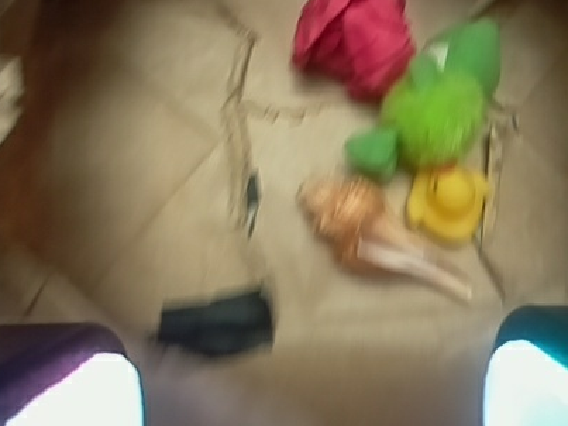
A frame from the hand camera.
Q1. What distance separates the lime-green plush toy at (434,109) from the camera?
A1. That's 175 millimetres.

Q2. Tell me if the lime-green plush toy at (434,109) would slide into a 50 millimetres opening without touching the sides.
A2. Yes.

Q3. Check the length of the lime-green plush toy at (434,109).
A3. Looks like 74 millimetres.

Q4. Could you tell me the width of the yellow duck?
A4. That'd be about 31 millimetres.

